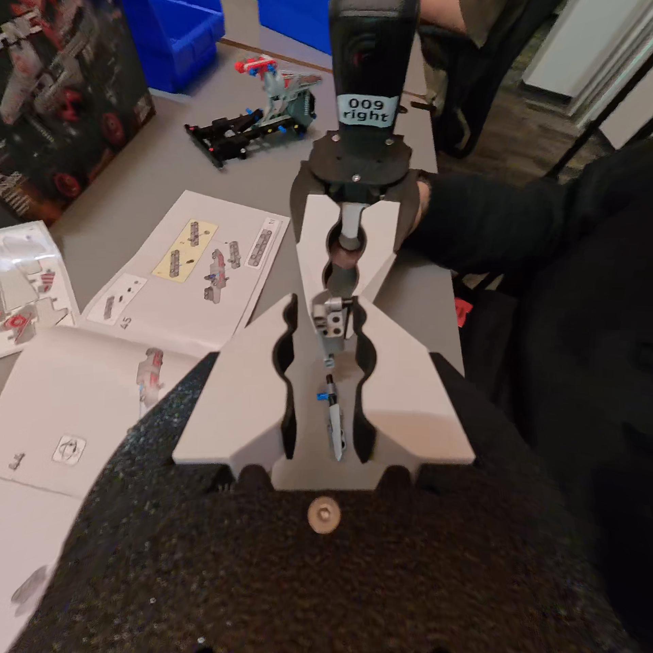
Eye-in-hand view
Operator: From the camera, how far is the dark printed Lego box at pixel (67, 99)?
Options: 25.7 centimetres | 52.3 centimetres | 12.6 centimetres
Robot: 25.7 centimetres
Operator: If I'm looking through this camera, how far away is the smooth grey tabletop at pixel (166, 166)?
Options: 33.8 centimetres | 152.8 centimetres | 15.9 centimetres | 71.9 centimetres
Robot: 33.8 centimetres
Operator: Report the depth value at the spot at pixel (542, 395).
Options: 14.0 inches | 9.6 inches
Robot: 9.6 inches
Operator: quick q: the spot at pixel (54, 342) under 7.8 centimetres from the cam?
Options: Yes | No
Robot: No
